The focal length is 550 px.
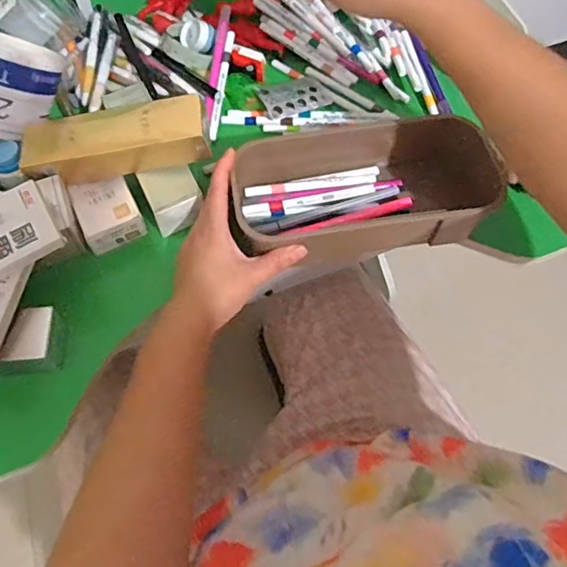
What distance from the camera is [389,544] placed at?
0.36 meters

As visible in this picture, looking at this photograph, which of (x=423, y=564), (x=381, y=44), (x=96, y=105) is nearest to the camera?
(x=423, y=564)

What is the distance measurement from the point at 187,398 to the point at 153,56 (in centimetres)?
38.4

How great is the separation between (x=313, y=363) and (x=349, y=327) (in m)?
0.06

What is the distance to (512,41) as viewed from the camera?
37.3 centimetres

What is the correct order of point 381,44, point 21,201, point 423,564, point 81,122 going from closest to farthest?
point 423,564 < point 21,201 < point 81,122 < point 381,44

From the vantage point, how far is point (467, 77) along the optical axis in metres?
0.40

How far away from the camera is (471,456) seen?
0.43 meters

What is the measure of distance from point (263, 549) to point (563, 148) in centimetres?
34.8

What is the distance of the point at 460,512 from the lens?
1.169 ft

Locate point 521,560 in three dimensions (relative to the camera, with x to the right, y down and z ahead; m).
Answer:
(0.116, 0.129, 0.318)

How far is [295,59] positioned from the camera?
2.053 ft

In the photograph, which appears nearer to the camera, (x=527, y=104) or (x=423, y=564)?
(x=423, y=564)

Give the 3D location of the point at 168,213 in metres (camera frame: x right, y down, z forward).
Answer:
(-0.109, -0.070, 0.507)

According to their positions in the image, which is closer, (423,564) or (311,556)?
(423,564)

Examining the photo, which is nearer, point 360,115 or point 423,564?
point 423,564

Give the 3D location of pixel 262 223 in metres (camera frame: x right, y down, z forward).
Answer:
(-0.022, -0.065, 0.541)

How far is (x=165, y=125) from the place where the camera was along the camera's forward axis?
1.581ft

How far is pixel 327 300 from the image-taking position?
0.71 metres

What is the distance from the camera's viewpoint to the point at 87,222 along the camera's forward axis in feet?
1.67

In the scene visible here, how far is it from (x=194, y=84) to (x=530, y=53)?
35.4cm

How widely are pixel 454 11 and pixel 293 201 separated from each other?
0.756ft

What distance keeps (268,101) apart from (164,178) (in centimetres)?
15.1
